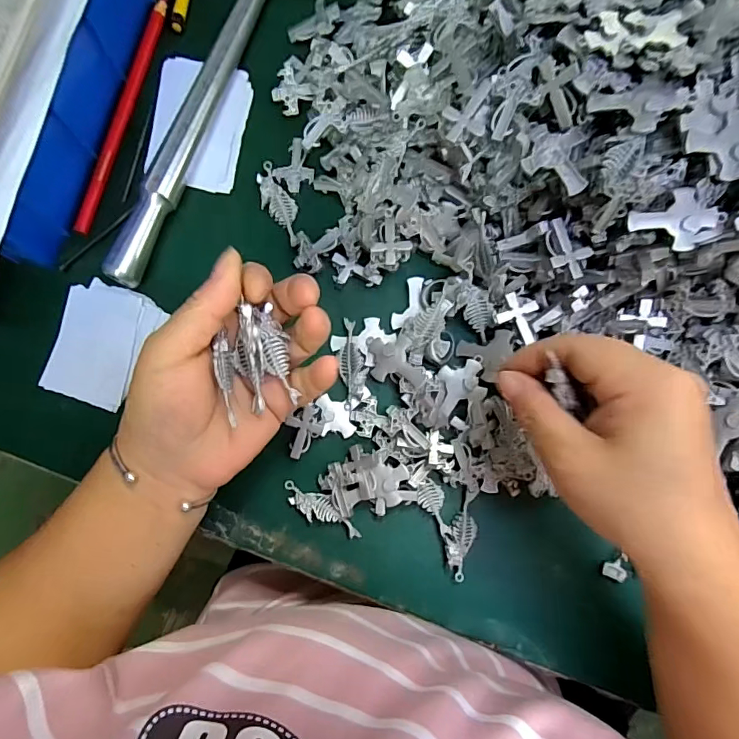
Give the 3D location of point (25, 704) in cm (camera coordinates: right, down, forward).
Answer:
(-11.7, 11.5, 13.2)

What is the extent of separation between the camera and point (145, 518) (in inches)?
8.41

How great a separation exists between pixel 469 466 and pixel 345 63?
25.8cm

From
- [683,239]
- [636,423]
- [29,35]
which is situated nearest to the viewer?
[636,423]

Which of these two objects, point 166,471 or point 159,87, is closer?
point 166,471

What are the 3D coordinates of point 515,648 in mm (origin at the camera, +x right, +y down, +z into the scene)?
(91, 179, 289)

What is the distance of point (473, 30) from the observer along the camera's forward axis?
299 mm

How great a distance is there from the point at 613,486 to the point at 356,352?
16.3 centimetres

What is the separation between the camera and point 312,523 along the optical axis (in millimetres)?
292

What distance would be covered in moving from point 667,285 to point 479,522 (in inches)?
6.84

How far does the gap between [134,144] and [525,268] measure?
26.6 centimetres

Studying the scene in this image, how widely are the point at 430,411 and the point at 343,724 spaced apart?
176 millimetres

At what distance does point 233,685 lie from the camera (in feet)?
0.517

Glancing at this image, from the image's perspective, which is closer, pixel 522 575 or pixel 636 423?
pixel 636 423

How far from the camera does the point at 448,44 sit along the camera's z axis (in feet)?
0.937

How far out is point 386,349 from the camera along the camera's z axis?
0.301 metres

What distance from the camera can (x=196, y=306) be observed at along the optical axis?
20.5 centimetres

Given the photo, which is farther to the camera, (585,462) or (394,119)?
(394,119)

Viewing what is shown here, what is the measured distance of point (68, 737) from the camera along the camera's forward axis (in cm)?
13.8

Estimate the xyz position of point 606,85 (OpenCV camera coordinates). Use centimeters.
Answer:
(11.6, -13.9, 27.6)

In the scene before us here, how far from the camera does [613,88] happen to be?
275mm

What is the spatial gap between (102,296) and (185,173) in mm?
97

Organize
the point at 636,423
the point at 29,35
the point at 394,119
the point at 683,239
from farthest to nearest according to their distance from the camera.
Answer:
the point at 394,119 > the point at 683,239 > the point at 29,35 > the point at 636,423
